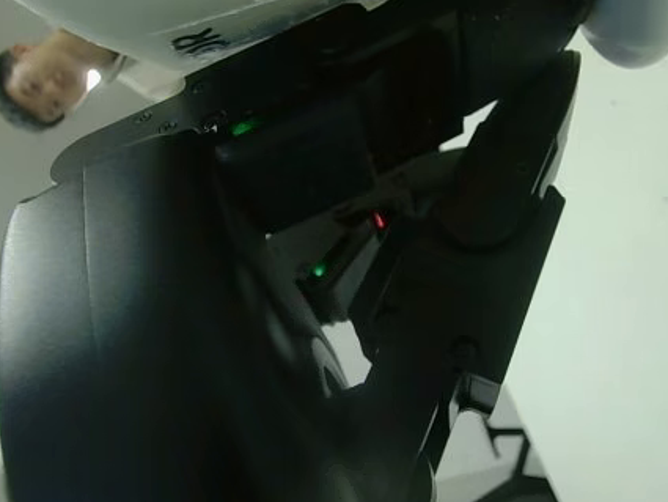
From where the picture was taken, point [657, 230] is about 14.0 centimetres away.
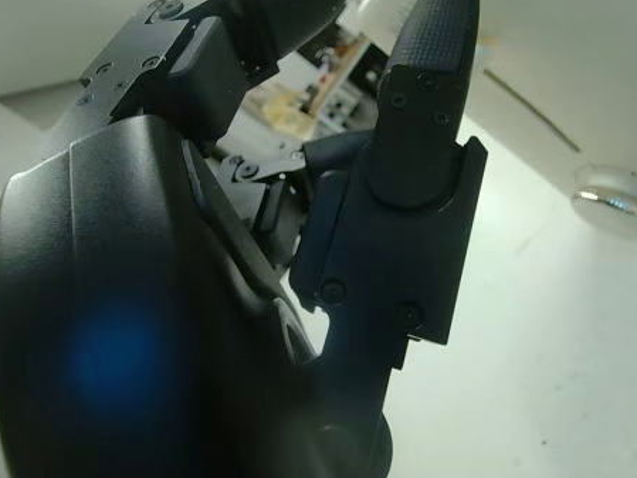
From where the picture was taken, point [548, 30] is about 11.4 centimetres away.
